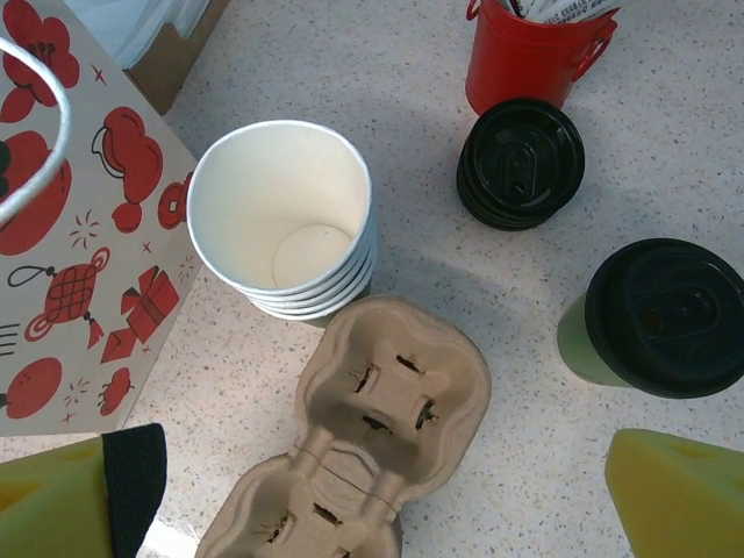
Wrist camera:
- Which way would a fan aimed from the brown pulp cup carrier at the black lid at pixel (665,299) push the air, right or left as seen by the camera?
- Right.
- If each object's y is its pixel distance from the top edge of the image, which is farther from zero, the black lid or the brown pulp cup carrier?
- The brown pulp cup carrier.
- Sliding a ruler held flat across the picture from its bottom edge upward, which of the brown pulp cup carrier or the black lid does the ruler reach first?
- The brown pulp cup carrier.
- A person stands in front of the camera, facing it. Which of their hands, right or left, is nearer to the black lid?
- Left.
